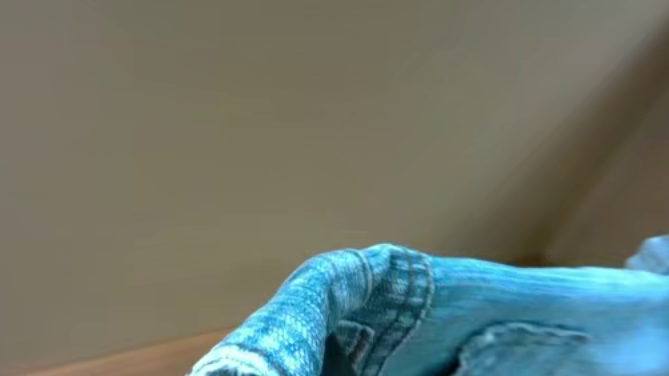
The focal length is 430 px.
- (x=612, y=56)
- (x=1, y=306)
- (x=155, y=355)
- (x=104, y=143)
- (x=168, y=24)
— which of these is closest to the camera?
(x=168, y=24)

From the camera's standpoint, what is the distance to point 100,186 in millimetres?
507

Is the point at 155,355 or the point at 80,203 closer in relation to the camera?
the point at 80,203

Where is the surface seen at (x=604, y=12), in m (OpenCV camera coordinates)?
(0.422, -0.275, 0.706)

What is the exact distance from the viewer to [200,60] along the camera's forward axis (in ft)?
1.555

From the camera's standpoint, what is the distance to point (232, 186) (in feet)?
1.931

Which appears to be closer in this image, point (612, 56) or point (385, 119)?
point (385, 119)

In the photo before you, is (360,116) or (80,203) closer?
(80,203)

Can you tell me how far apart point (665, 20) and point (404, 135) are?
20.37 inches

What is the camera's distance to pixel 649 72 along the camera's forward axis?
2.771ft

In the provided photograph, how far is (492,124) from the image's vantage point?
73.9 centimetres

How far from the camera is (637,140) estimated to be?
34.49 inches

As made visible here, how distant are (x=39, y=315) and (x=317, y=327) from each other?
0.654 m

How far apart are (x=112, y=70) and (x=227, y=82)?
0.124 meters

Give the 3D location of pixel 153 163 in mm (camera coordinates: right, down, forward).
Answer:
(-223, -31, 520)

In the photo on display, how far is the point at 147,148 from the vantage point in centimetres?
50.5

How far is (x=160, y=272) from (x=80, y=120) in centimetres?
26.0

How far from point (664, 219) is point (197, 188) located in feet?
2.774

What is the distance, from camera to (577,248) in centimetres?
100.1

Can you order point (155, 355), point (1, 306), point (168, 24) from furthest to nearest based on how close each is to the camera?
point (155, 355), point (1, 306), point (168, 24)

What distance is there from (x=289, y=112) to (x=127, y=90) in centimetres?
19.7

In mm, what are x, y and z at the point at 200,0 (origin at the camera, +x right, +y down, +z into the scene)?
(-139, -194, 440)

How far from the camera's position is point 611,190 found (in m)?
0.928
